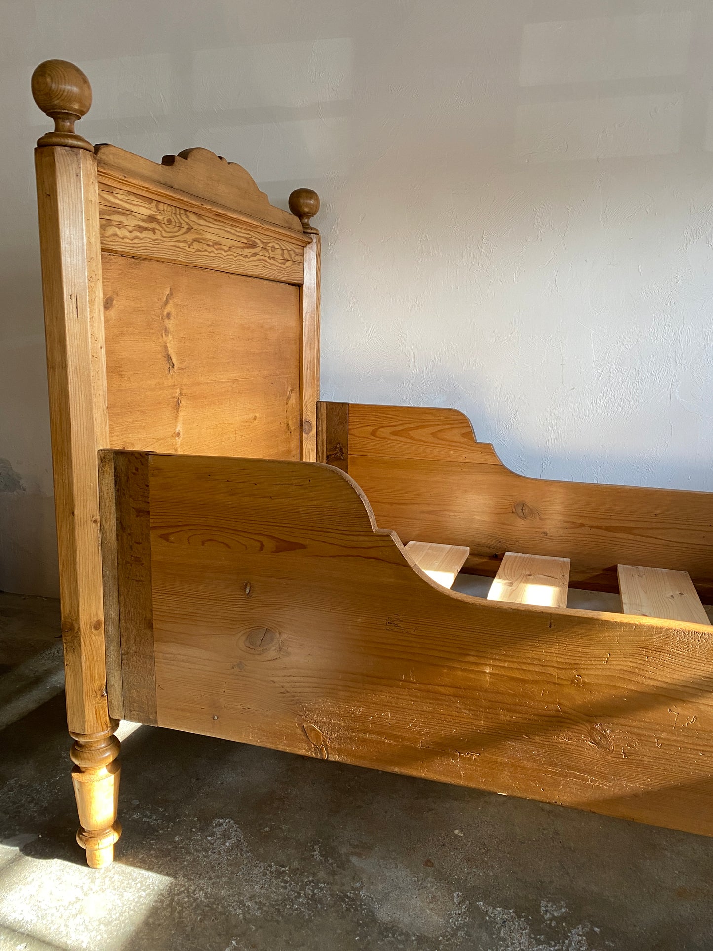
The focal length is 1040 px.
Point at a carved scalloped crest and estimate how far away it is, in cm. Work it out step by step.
Location: (201, 180)
Endpoints: (98, 145), (298, 220)
Apparent size = sqrt((298 - 98)^2 + (220 - 145)^2) = 214 px
Real size: about 38.5 cm
Distance from the camera = focal length * real size / apparent size = 1040 * 38.5 / 214 = 187.1 cm
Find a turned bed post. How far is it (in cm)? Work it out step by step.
Location: (78, 437)
Endpoints: (61, 60), (95, 864)
Apparent size = sqrt((95 - 61)^2 + (864 - 60)^2) = 805 px
Real size: about 123.8 cm
Distance from the camera = focal length * real size / apparent size = 1040 * 123.8 / 805 = 159.9 cm
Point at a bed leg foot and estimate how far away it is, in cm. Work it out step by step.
Location: (96, 792)
Endpoints: (96, 733), (98, 866)
Apparent size = sqrt((98 - 96)^2 + (866 - 733)^2) = 133 px
Real size: about 22.2 cm
Distance from the camera = focal length * real size / apparent size = 1040 * 22.2 / 133 = 173.6 cm
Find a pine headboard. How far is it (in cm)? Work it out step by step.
Location: (161, 331)
Endpoints: (99, 730), (180, 155)
Apparent size = sqrt((180 - 99)^2 + (730 - 155)^2) = 581 px
Real size: about 97.7 cm
Distance from the camera = focal length * real size / apparent size = 1040 * 97.7 / 581 = 174.9 cm
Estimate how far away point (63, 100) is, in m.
1.493
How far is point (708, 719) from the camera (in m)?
1.454
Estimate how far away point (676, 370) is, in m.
2.225
